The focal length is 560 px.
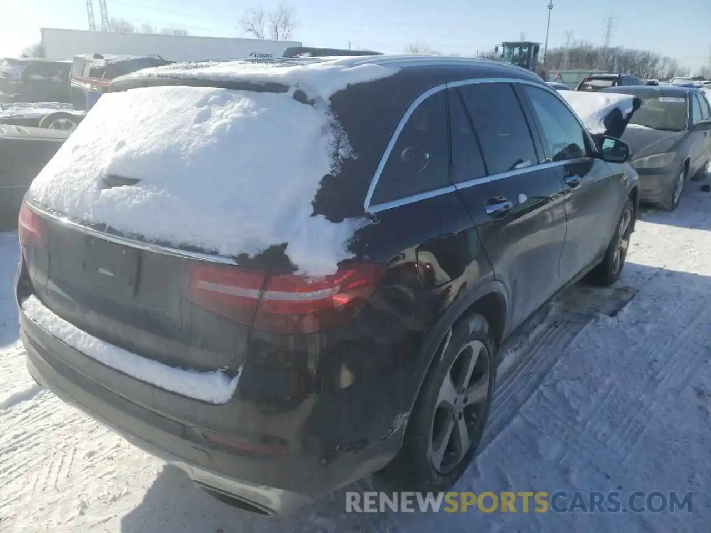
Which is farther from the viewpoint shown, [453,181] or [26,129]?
[26,129]

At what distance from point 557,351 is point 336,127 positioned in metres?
2.64

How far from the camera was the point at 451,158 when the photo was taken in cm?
248

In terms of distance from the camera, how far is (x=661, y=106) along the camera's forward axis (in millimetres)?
8445

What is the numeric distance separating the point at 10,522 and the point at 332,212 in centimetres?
192

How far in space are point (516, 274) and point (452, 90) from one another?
970mm

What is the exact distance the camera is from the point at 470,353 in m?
2.55

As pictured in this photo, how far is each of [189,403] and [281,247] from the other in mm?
595

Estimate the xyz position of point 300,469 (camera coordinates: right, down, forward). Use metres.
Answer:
(-0.18, 0.65, 1.81)

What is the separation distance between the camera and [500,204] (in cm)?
264

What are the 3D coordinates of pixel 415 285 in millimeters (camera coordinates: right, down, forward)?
(216, 67, 2020)

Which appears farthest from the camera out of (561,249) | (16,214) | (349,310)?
(16,214)

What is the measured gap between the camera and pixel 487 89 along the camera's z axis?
2.89 meters

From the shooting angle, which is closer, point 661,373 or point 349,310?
point 349,310

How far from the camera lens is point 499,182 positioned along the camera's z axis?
2730 millimetres

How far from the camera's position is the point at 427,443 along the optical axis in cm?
228

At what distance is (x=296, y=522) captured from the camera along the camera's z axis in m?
2.41

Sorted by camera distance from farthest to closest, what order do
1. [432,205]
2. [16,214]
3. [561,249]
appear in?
[16,214]
[561,249]
[432,205]

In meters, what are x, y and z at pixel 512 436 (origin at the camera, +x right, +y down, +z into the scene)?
(0.83, 0.90, 2.98)

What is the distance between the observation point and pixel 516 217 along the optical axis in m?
2.78

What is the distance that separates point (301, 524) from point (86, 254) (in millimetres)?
1408

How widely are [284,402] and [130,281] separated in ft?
2.26

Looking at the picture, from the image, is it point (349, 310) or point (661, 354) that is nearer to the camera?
point (349, 310)
